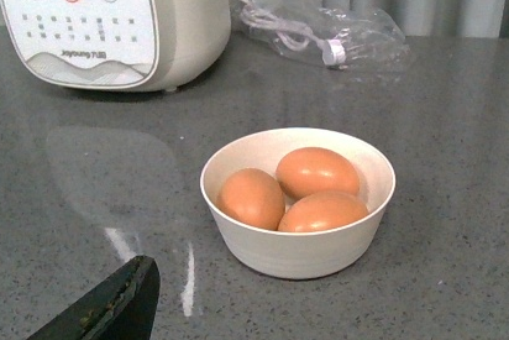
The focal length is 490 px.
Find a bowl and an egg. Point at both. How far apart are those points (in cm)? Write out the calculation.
Bowl: pixel (281, 255), depth ≈ 27.1 cm
Egg: pixel (251, 197), depth ≈ 29.2 cm
Gap in the image plane ≈ 3.6 cm
Depth gap = 29.2 - 27.1 = 2.1 cm
Straight-line distance = √(gap in the image plane² + depth gap²) = √(3.6² + 2.1²) = 4.2 cm
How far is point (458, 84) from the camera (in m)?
0.56
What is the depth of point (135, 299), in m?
0.09
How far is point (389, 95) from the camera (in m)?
0.53
